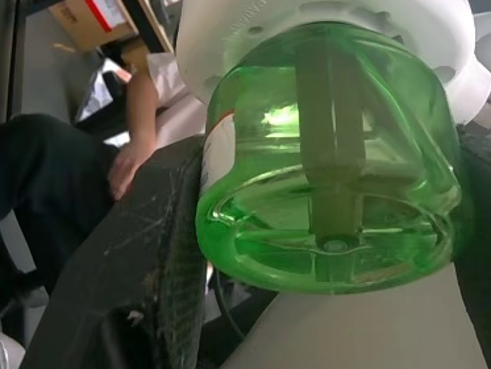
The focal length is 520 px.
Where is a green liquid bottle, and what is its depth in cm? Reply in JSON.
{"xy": [329, 197], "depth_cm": 7.1}
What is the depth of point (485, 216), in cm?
7.5
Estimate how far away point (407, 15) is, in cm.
8.7
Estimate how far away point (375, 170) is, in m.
0.068
